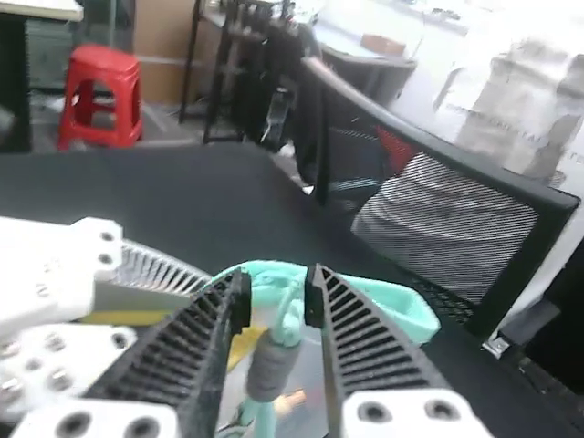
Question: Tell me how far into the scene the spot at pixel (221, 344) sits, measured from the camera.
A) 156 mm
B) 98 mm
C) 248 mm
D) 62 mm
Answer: B

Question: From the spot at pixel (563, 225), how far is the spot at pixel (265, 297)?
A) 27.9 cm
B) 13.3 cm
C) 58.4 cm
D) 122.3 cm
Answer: C

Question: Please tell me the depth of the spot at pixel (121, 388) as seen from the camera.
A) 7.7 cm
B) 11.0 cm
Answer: A

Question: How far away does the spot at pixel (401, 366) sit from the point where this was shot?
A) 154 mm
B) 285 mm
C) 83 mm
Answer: C

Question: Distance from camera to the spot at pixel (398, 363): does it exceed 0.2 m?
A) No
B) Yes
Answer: A

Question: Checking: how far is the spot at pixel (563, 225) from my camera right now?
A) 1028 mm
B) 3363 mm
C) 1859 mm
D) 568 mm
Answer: D

